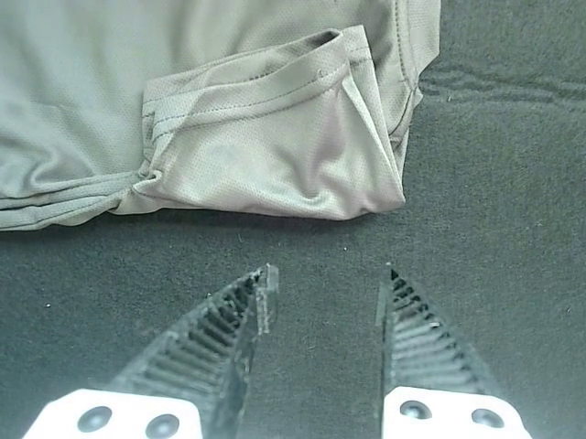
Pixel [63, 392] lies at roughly 23 cm from the camera.
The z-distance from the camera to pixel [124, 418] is 7 cm.
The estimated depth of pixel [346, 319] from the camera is 25 cm.
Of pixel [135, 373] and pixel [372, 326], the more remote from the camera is pixel [372, 326].
